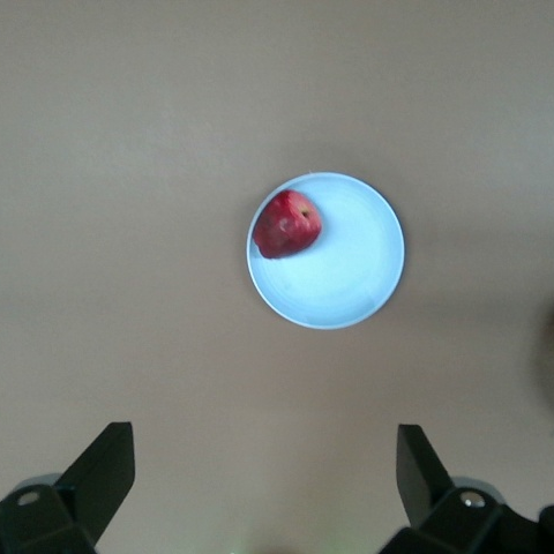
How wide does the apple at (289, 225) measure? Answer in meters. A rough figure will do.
about 0.08 meters
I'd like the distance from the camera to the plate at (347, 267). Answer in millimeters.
about 589 millimeters
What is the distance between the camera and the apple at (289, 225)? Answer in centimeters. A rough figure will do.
about 52 centimeters
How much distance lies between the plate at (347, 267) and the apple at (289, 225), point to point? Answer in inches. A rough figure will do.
about 4 inches
